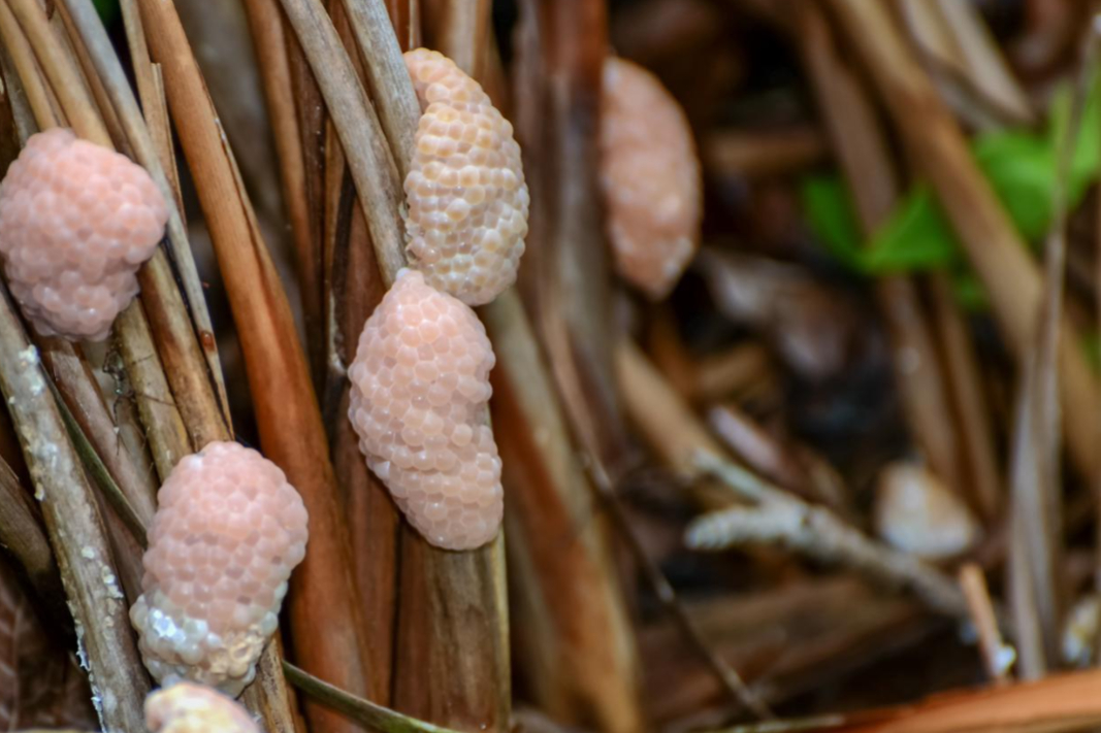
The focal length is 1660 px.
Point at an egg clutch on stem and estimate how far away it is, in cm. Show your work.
Location: (75, 233)
Endpoints: (73, 338), (75, 137)
Size in the image = √((75 - 73)² + (338 - 137)²) = 201 px
Real size ≈ 2.9 cm
Distance from the camera = focal length × real size / size in the image = 1660 × 2.9 / 201 = 24.0 cm
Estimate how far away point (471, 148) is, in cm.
25.2
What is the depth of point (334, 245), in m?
0.260
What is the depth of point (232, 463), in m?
0.243
